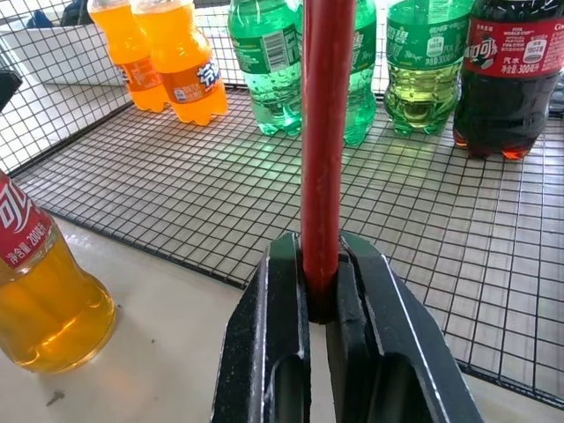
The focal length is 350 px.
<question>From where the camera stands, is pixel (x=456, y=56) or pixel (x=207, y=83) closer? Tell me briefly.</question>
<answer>Out of pixel (x=456, y=56) and pixel (x=207, y=83), closest to the camera is pixel (x=456, y=56).</answer>
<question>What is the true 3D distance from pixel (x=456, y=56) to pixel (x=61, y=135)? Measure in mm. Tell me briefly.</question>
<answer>Pixel (x=456, y=56) and pixel (x=61, y=135) sit about 436 millimetres from each other.</answer>
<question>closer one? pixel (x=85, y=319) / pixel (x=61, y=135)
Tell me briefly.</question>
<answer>Looking at pixel (x=85, y=319) and pixel (x=61, y=135), the camera sits closer to pixel (x=85, y=319).</answer>
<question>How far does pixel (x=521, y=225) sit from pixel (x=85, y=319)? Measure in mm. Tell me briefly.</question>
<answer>From pixel (x=85, y=319) to pixel (x=521, y=225) it is 270 millimetres.</answer>
